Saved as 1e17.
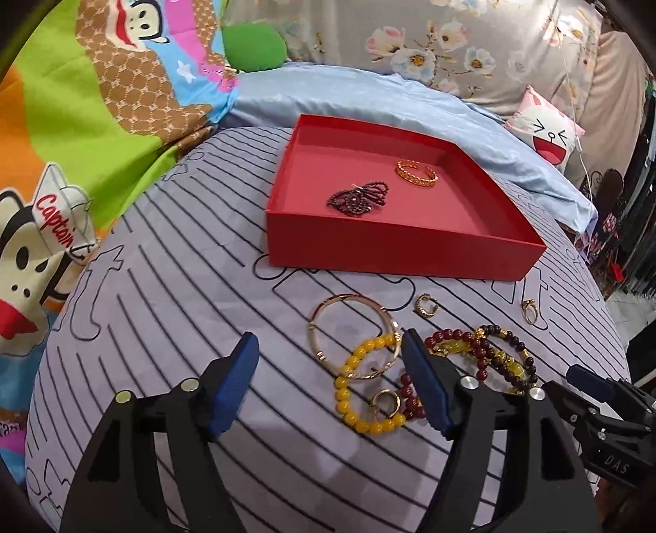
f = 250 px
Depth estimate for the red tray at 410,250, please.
about 16.7 cm

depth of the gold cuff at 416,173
about 32.0 cm

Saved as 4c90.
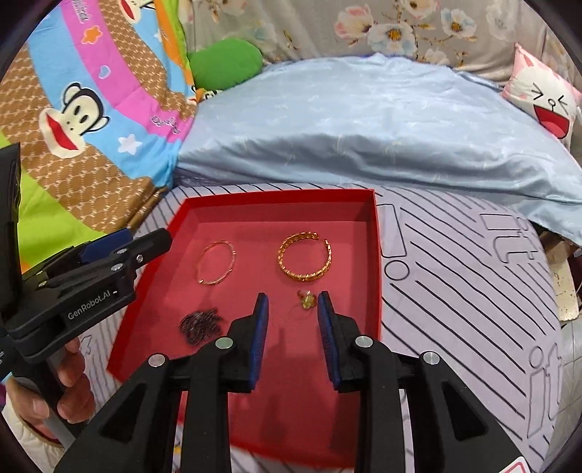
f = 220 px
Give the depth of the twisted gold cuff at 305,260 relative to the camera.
about 23.6 cm

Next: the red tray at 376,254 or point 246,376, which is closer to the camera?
point 246,376

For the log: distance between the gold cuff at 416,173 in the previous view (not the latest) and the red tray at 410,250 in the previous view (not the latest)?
about 20.6 cm

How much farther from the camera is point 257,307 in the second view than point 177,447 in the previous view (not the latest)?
6.2 cm

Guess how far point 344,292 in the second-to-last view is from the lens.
about 17.4 cm

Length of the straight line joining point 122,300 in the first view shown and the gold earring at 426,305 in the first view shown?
about 22.7 cm

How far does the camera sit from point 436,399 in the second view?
about 4.5 cm

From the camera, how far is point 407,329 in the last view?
about 17.1 cm

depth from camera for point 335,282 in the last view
about 21.4 cm

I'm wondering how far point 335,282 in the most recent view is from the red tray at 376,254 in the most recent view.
about 5.5 cm

